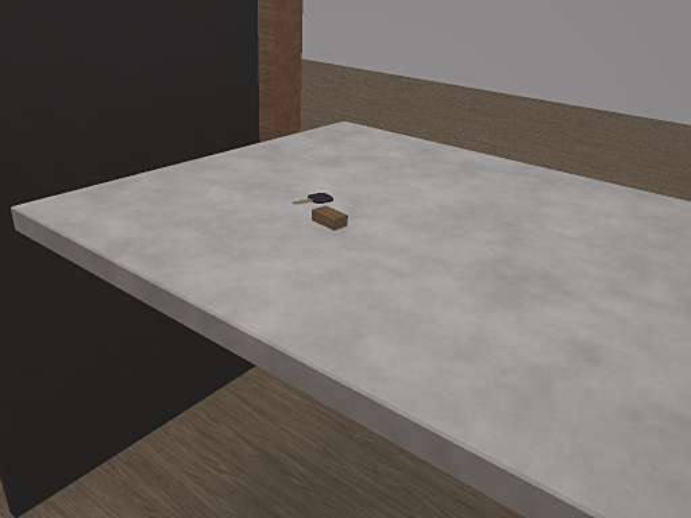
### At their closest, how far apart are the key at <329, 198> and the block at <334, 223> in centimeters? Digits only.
3.8

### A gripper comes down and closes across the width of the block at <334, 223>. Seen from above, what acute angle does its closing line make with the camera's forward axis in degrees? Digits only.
46

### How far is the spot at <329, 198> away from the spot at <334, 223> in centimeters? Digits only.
8.8

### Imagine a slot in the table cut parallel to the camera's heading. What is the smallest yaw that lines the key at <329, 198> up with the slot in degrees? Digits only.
55

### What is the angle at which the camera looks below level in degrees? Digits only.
26

